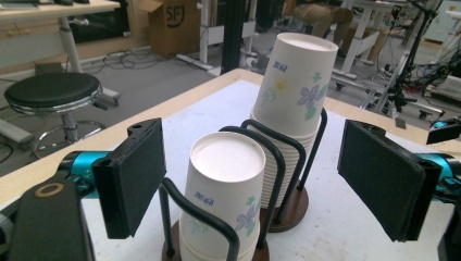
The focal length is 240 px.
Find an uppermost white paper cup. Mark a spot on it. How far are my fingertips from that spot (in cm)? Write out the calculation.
Where the fingertips would meet: pixel (252, 143), depth ≈ 11.2 cm
Uppermost white paper cup: pixel (288, 104), depth ≈ 20.6 cm
Forward = object depth − fingertip depth = 20.6 − 11.2 = 9.4 cm
Right of the fingertips ≈ 4.1 cm
Down from the fingertips ≈ -2.8 cm
Straight-line distance = √(forward² + right² + down²) = √(9.4² + 4.1² + (-2.8)²) = 10.6 cm
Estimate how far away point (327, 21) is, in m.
2.631
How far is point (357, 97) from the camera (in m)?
2.104
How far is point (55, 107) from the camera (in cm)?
83.8
